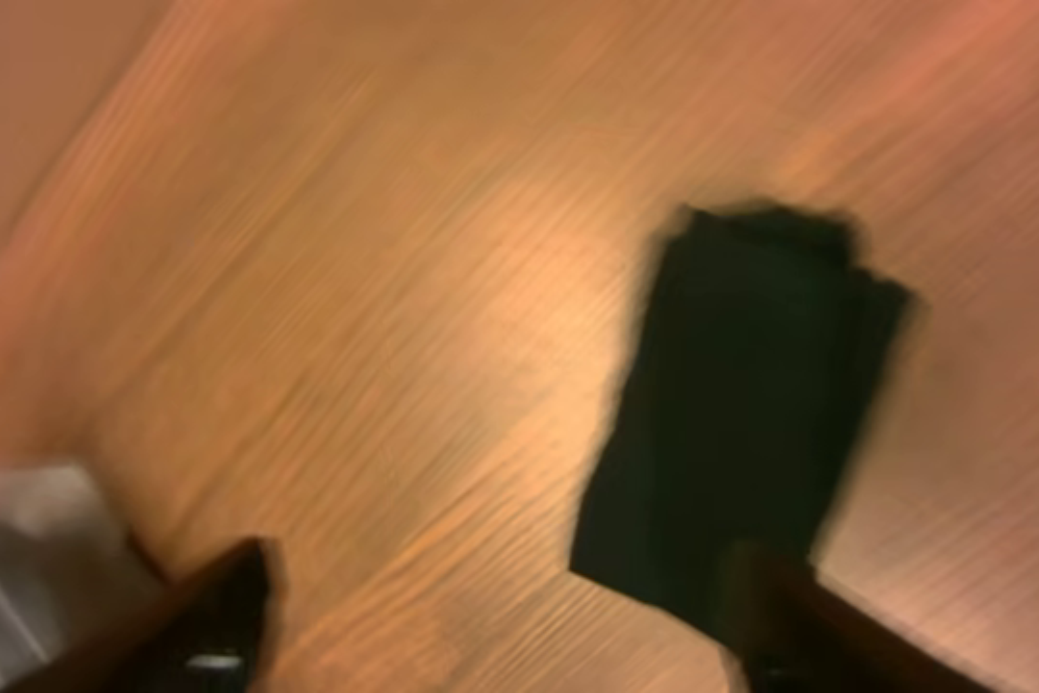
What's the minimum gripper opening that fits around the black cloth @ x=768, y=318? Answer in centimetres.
Close to 11.1 cm.
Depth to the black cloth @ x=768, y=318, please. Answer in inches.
12.2 in.
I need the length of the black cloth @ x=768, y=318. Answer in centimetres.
It comes to about 21.5 cm.
